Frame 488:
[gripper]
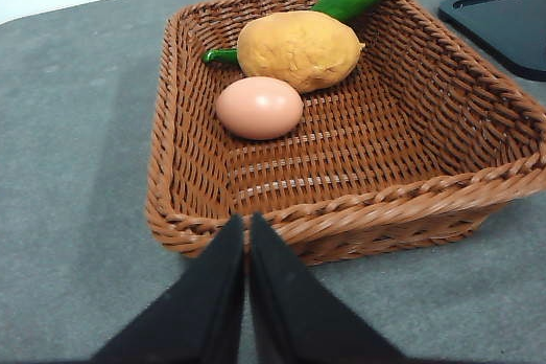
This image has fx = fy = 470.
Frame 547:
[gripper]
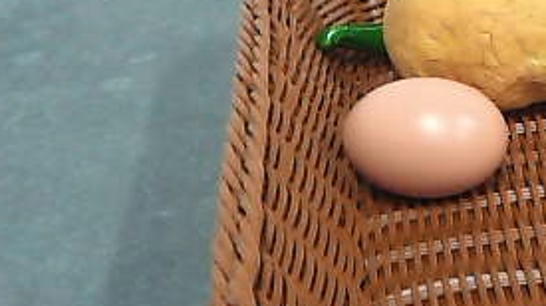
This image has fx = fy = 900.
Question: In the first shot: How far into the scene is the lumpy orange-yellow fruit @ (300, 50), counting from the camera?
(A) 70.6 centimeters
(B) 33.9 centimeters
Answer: B

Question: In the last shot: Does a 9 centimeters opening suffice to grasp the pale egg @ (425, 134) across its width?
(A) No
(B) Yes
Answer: B

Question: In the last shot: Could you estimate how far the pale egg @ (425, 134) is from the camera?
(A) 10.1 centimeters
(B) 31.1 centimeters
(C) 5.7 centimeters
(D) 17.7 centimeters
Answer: B

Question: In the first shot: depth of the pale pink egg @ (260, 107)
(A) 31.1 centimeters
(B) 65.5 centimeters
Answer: A

